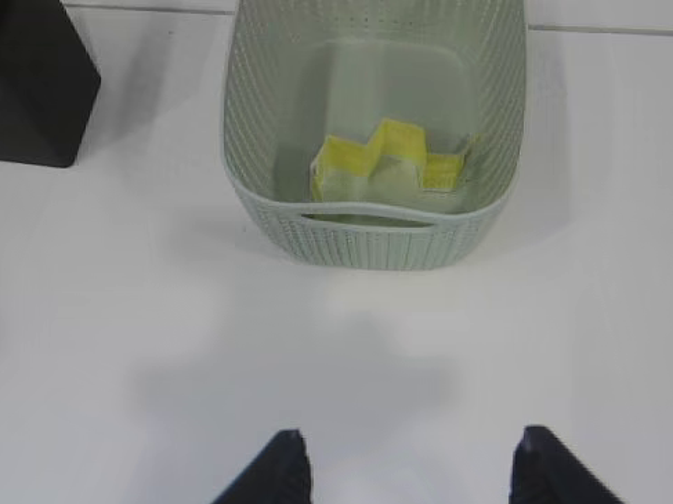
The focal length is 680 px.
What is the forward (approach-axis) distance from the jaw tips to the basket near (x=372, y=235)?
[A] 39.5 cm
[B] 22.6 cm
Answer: B
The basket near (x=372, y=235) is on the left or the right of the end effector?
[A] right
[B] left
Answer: B
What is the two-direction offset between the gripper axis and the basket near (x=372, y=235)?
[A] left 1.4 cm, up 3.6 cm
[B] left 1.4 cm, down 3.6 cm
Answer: B
